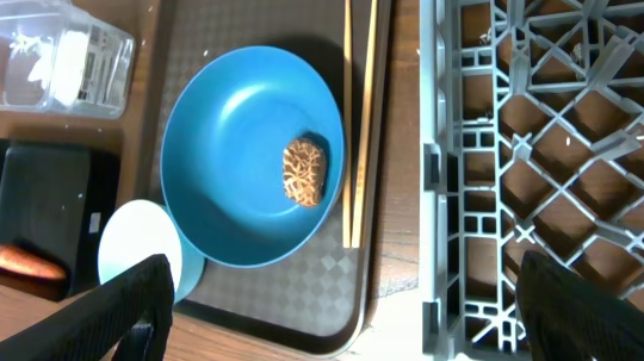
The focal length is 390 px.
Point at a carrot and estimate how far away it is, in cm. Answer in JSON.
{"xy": [8, 257], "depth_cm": 51.5}
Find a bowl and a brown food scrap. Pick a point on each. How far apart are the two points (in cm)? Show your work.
Bowl: pixel (254, 103), depth: about 41.2 cm
Brown food scrap: pixel (302, 154), depth: about 35.8 cm
Gap in the image plane: about 7.8 cm
Depth gap = 41.2 - 35.8 = 5.4 cm
Total distance = sqrt(gap in the image plane^2 + depth gap^2) = sqrt(7.8^2 + 5.4^2) = 9.5 cm
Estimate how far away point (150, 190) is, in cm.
46.0
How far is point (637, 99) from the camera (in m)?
0.276
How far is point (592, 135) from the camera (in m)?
0.290
